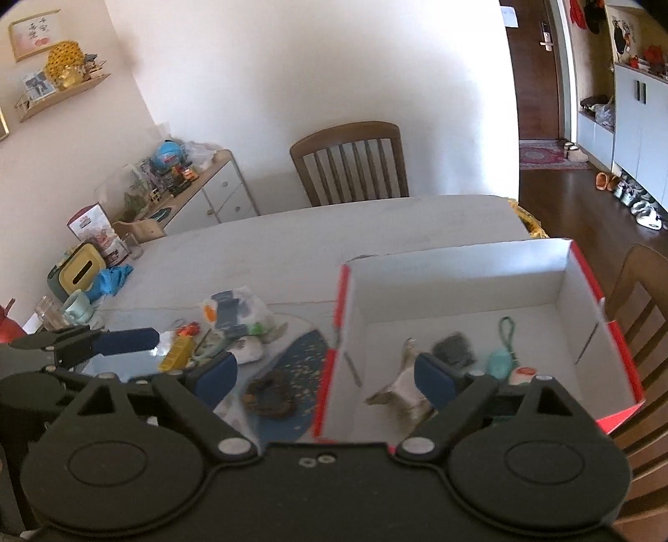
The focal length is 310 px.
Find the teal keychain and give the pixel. <499, 361>
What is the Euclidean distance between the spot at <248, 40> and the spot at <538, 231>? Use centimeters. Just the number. 143.2
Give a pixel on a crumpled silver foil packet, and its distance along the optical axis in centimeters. <401, 388>, 29.0 cm
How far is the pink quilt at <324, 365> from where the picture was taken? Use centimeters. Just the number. Not visible.
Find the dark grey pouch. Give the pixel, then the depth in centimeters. <453, 348>, 32.7 cm
